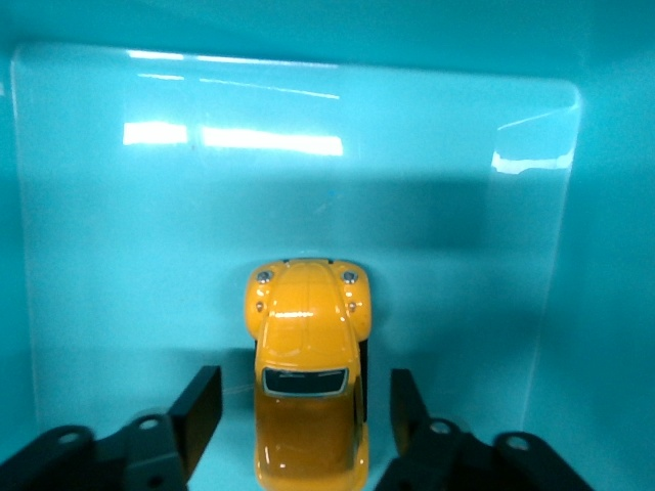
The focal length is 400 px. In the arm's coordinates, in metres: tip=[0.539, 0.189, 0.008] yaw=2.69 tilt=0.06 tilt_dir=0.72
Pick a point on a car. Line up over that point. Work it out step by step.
Car: pixel (307, 378)
Where the gripper would land: (305, 399)
Error right in the image ≈ 0.003 m
Error up in the image ≈ 0.021 m
Image right, in the arm's axes = (cos(yaw), sin(yaw)) = (cos(2.69), sin(2.69)) = (-0.900, 0.436)
Image up, in the arm's axes = (-sin(yaw), cos(yaw)) = (-0.436, -0.900)
Move = error right * image right + error up * image up = 0.003 * (-0.900, 0.436) + 0.021 * (-0.436, -0.900) = (-0.012, -0.018) m
New position = tip + move = (0.539, 0.189) + (-0.012, -0.018) = (0.527, 0.171) m
Length of the move = sqrt((-0.012)^2 + (-0.018)^2) = 0.022 m
Lined up before the move (within 0.02 m)? 0.022 >= 0.02, so no
